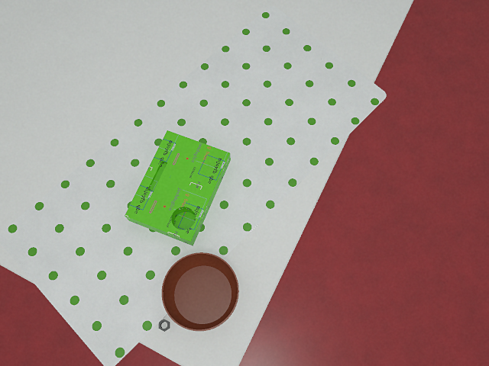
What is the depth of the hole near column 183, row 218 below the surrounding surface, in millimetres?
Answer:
24
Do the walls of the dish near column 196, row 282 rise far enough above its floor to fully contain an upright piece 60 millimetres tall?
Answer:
no
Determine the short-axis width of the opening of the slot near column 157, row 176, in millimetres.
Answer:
8
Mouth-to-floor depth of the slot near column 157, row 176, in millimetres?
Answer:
6
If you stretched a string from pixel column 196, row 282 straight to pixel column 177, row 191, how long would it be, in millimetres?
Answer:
122
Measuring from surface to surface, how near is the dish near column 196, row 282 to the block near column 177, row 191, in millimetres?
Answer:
19
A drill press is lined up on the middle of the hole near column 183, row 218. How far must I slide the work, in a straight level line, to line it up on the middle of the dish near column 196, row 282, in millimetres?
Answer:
97
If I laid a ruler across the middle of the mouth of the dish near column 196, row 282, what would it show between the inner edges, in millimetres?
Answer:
90
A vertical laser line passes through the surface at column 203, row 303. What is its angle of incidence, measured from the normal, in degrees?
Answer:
0
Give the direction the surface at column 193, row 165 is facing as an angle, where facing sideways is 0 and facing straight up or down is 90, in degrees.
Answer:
90
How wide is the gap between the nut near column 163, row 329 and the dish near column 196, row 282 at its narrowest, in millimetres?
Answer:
12
